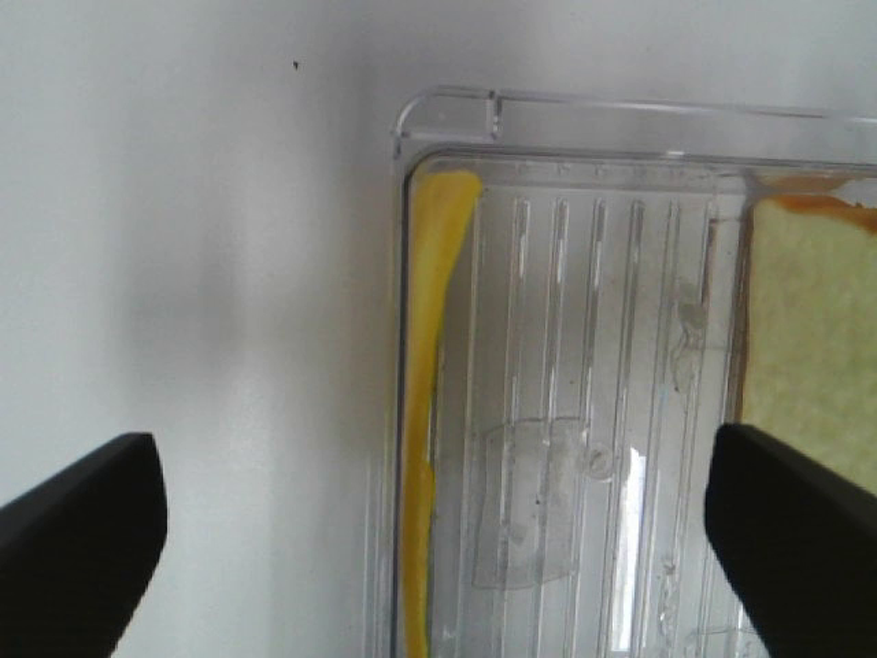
Along the gripper's forward direction, how far do the fingertips have left to the slice at pixel [811, 307]?
=> It's 2.2 inches.
to point at the slice at pixel [811, 307] how must the gripper move in left right and up down
=> Just 3.7 inches right and 0.4 inches up.
